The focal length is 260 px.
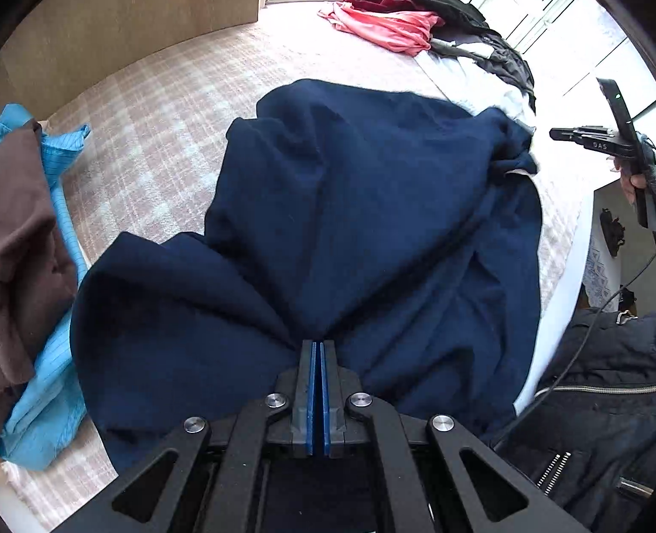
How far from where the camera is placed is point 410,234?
0.489 ft

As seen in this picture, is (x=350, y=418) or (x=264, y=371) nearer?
(x=350, y=418)

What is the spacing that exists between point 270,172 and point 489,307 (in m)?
0.189

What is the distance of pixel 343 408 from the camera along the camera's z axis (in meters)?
0.074

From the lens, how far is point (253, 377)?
0.419 ft

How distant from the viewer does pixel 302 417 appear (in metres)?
0.069

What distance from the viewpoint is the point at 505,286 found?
0.617ft

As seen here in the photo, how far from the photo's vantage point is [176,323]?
131mm

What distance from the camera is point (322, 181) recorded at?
0.151 metres

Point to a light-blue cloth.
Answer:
(50, 391)

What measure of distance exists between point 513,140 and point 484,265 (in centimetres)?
15.4

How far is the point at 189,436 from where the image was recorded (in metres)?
0.053

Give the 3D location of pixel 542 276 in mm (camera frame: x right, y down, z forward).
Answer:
(266, 8, 246)

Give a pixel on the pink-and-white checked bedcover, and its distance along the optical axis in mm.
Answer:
[161, 131], 189 mm

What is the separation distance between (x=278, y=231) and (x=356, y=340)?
73 mm

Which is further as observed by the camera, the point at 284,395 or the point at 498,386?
the point at 498,386

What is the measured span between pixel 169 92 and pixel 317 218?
0.242 meters

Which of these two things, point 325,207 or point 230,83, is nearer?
point 325,207

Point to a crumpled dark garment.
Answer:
[366, 229]

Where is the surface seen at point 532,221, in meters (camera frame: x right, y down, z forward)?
(0.224, -0.052, 0.221)

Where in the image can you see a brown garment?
(20, 229)
